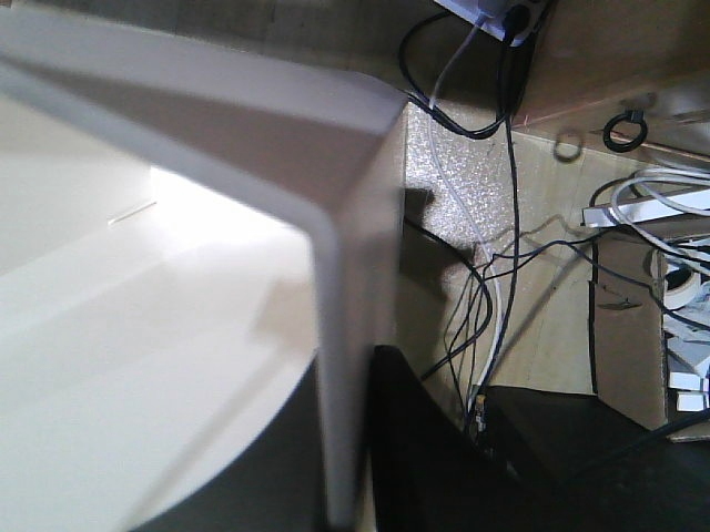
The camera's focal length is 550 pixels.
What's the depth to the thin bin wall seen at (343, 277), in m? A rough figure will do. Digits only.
0.08
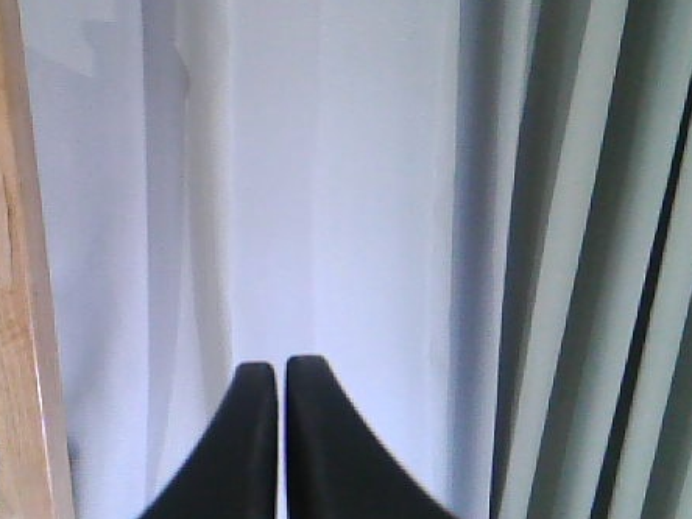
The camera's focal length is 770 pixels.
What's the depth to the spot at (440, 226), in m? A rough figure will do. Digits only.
0.77
